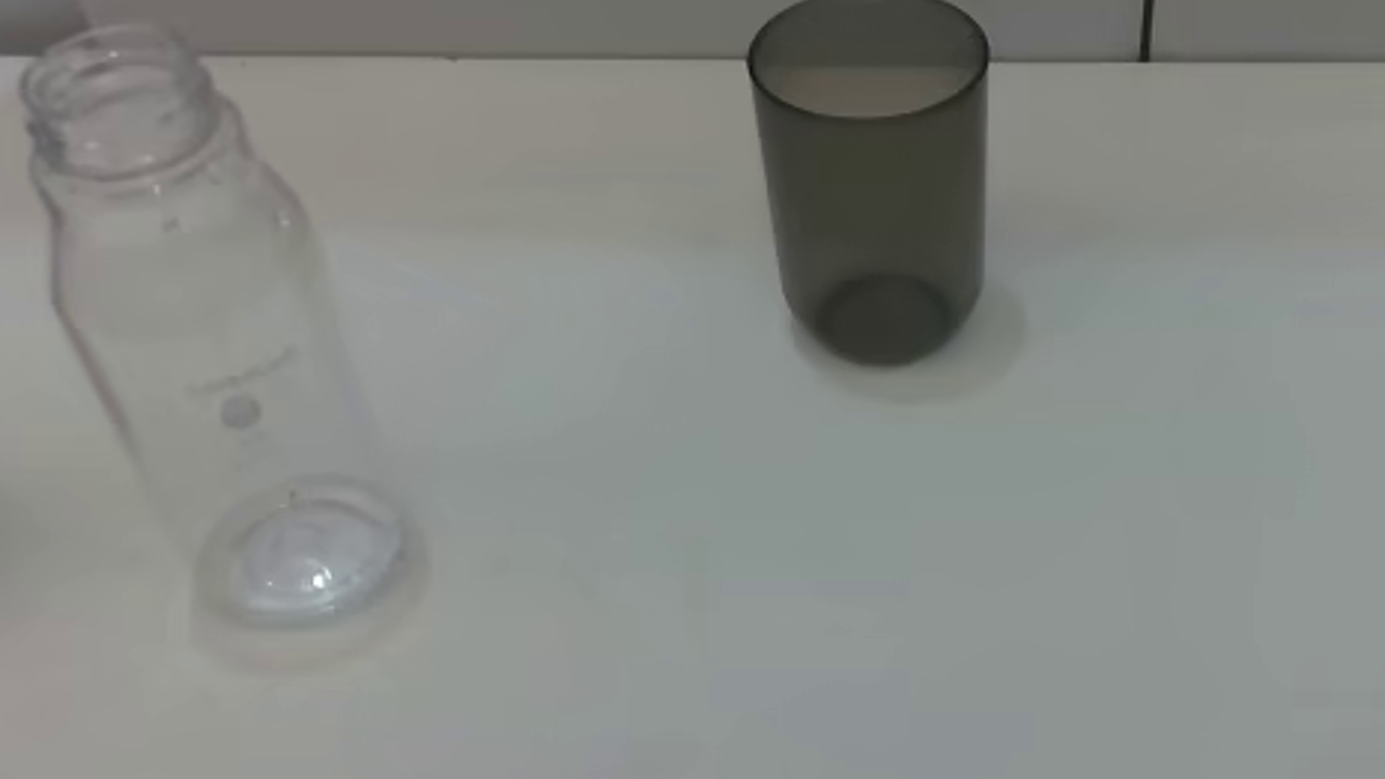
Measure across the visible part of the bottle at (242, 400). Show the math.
Physical span ≈ 17.3 cm
Edges: (75, 37), (357, 647)
Apparent span = √((357 − 75)² + (647 − 37)²) = 672 px
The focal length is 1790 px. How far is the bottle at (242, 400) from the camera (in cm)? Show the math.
Distance from the camera = focal length × physical span ÷ apparent span = 1790 × 17.3 ÷ 672 = 46.1 cm
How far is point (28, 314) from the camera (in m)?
0.61
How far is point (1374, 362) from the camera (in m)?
0.53
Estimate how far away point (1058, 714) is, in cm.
45.0
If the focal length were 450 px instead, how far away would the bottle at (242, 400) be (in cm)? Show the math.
Distance from the camera = focal length × physical span ÷ apparent span = 450 × 17.3 ÷ 672 = 11.6 cm
